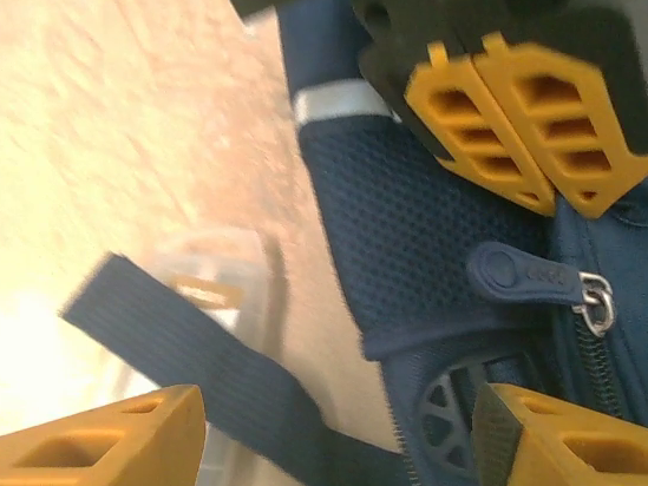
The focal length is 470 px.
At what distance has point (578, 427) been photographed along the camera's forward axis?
71 mm

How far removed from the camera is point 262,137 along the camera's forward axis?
7.71 inches

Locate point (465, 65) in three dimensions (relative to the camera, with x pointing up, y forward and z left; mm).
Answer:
(31, 80, -25)

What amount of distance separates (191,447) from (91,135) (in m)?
0.144

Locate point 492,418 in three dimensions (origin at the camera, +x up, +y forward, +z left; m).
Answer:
(-0.032, 0.084, -0.031)

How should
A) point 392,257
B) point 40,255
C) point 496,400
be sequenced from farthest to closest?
point 40,255, point 392,257, point 496,400

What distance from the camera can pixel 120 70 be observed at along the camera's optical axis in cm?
20.0

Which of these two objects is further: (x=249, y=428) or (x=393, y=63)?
(x=249, y=428)

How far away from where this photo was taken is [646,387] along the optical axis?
10.6 cm

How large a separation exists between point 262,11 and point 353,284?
0.223ft

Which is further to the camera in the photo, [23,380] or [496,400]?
[23,380]

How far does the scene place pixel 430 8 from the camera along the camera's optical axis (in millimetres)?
76

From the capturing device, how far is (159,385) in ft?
0.426

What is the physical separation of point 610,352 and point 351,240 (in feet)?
0.225

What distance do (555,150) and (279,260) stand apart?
108 mm

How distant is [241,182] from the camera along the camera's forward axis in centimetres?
18.7

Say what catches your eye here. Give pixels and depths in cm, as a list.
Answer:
- dark strap (200, 348): 13.4 cm

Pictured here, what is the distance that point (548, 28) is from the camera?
0.218ft
